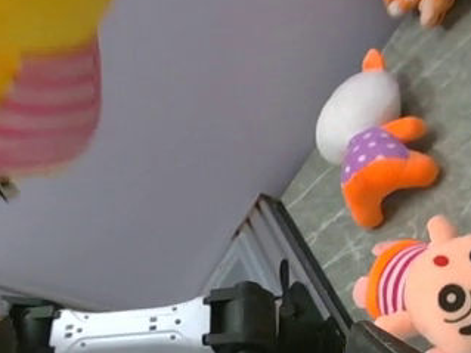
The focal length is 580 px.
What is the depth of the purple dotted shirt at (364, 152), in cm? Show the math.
Real span ≈ 6.1 cm
Edges: (344, 161), (399, 139)
Span in the image = √((399 − 344)² + (161 − 139)²) = 59 px
Depth = focal length × real span / span in the image = 580 × 6.1 / 59 = 60.0 cm
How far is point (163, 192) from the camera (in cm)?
87.4
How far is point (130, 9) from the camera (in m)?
0.713
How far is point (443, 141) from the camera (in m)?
0.625
